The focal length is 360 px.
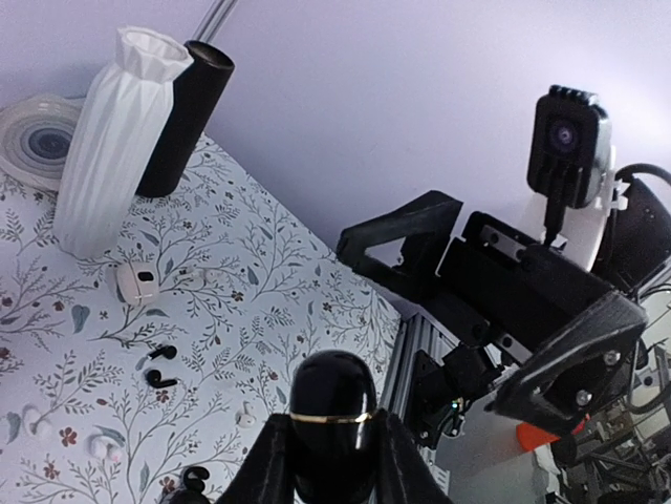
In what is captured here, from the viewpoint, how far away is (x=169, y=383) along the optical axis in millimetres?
311

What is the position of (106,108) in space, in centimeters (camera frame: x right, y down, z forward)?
(-18.0, -11.1, 23.2)

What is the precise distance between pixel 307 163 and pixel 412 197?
0.214 m

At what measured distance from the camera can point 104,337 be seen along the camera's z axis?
11.66 inches

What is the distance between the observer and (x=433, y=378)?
53.5 centimetres

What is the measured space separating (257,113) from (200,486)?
64.3 centimetres

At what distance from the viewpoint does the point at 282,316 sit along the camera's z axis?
0.486m

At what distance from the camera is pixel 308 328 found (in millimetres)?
506

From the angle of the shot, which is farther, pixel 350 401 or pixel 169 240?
pixel 169 240

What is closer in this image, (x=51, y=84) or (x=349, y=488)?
(x=349, y=488)

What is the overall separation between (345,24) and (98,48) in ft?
1.417

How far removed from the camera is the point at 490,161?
0.583m

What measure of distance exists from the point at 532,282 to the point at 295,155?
1.950ft

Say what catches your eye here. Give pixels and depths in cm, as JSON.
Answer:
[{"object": "charging case", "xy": [333, 410], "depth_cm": 7.4}, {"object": "floral cloth", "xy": [262, 315], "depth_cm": 46.3}, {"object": "small white case", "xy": [136, 282], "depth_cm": 33.8}]

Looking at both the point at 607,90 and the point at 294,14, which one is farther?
the point at 294,14

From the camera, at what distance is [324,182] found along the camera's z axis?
0.695m

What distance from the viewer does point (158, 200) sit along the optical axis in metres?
0.468

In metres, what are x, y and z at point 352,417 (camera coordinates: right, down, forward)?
(0.005, 0.038, 0.074)
